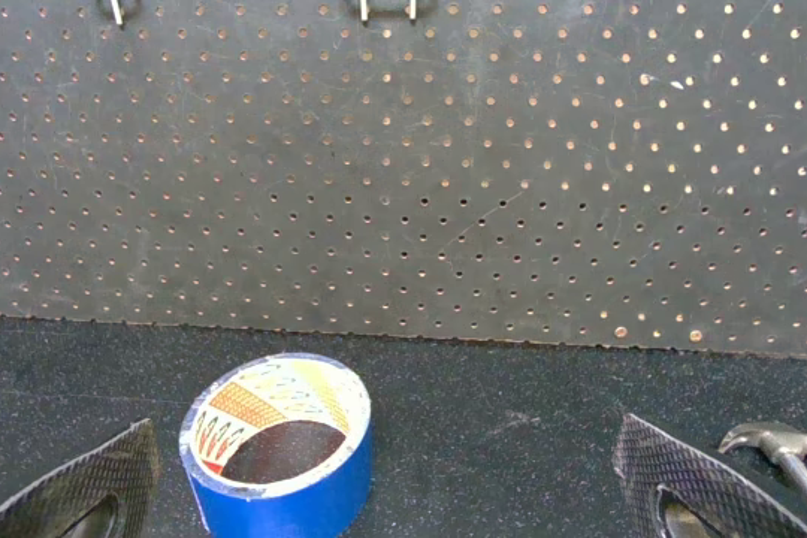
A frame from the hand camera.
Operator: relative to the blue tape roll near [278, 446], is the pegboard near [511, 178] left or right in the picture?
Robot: right
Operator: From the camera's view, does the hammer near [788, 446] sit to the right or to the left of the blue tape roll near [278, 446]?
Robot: right
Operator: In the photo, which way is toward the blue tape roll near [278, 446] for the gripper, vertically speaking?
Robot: down
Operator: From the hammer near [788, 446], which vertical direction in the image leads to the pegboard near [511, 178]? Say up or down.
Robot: up
